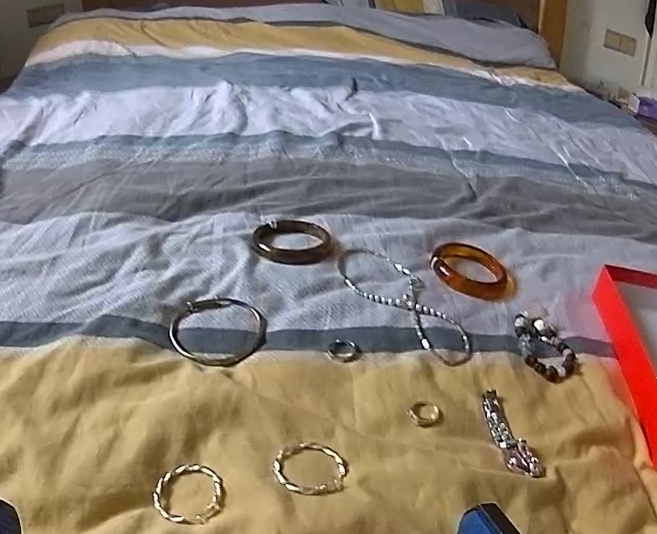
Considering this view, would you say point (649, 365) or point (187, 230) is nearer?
point (649, 365)

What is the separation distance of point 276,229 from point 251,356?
0.17m

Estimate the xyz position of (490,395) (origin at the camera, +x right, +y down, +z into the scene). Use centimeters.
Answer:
(11.4, 8.4, 33.6)

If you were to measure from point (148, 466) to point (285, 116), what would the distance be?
66.3cm

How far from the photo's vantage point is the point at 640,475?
301 mm

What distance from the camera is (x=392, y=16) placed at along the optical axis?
1.57 meters

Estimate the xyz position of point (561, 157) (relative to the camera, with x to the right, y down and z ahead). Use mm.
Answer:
(402, -198, 813)

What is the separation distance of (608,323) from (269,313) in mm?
301

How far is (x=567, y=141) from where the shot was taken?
0.90 metres

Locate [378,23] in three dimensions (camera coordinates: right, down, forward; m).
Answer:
(0.185, -0.782, 1.526)

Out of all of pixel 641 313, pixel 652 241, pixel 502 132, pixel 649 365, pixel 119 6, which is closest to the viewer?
pixel 649 365

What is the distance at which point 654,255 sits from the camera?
1.778 feet

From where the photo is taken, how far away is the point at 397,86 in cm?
109.5

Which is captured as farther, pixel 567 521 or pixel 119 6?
pixel 119 6

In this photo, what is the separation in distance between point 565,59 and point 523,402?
2.04 meters

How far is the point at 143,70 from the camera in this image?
1135mm

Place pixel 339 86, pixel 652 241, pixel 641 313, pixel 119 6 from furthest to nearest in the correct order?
pixel 119 6, pixel 339 86, pixel 652 241, pixel 641 313

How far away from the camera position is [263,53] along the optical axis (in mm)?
1288

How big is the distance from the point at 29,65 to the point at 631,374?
152.2 cm

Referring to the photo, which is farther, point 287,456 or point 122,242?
point 122,242

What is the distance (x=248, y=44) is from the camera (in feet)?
4.44

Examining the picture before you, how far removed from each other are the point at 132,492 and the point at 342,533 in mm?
120

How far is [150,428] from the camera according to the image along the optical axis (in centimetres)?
28.3
